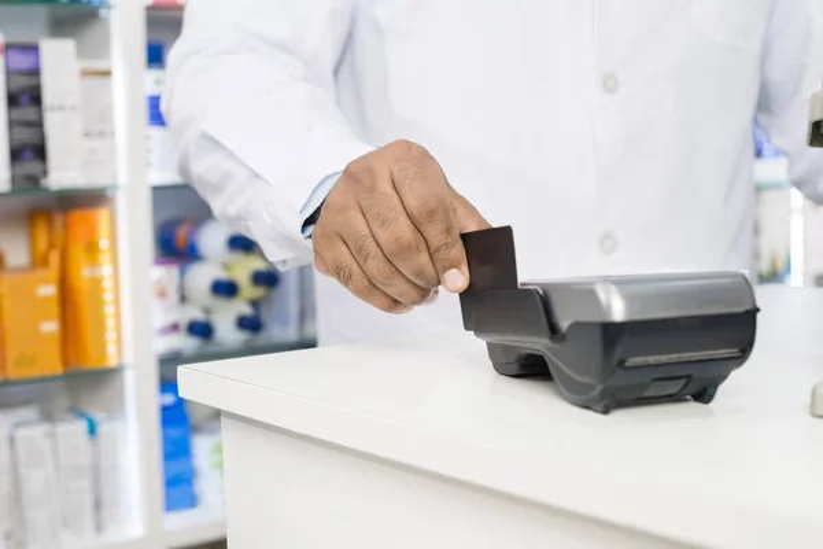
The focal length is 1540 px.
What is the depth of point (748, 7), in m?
1.259
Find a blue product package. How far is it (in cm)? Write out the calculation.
Position in the image: (176, 452)
Opposite edges: (170, 383), (181, 509)
Size in the image = sqrt((181 - 170)^2 + (509 - 383)^2) = 126 px
Actual size: about 14.2 cm
Depth = focal length * actual size / size in the image = 1540 * 14.2 / 126 = 173.6 cm
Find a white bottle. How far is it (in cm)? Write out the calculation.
Position in the image: (158, 122)
Opposite edges: (152, 43), (161, 184)
Size in the image = sqrt((161 - 152)^2 + (184 - 43)^2) = 141 px
Actual size: about 15.5 cm
Depth = focal length * actual size / size in the image = 1540 * 15.5 / 141 = 169.3 cm
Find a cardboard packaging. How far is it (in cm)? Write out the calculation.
Position in the image: (91, 290)
Opposite edges: (88, 209), (93, 368)
Size in the image = sqrt((93 - 88)^2 + (368 - 209)^2) = 159 px
Actual size: about 16.6 cm
Depth = focal length * actual size / size in the image = 1540 * 16.6 / 159 = 160.8 cm
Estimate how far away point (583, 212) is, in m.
1.183
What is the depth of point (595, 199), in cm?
118.2
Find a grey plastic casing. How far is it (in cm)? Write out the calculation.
Position in the image: (609, 328)
Opposite edges: (461, 306), (752, 347)
Size in the image = sqrt((752 - 461)^2 + (347 - 306)^2) = 294 px
Actual size: about 14.9 cm
Depth = focal length * actual size / size in the image = 1540 * 14.9 / 294 = 78.0 cm
